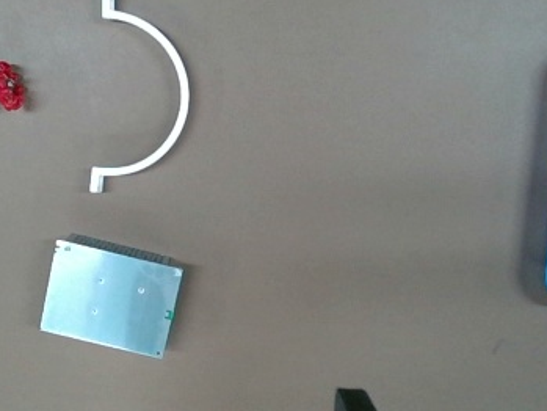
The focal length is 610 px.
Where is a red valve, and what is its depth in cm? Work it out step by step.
Pixel: (2, 76)
Endpoints: (6, 63), (6, 109)
Size in pixels = 109 − 63 = 46 px
Actual size ≈ 4.7 cm
Depth = focal length × actual size / size in pixels = 610 × 4.7 / 46 = 62.3 cm
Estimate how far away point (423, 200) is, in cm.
62.3
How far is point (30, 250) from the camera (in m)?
0.648
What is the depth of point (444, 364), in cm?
64.8
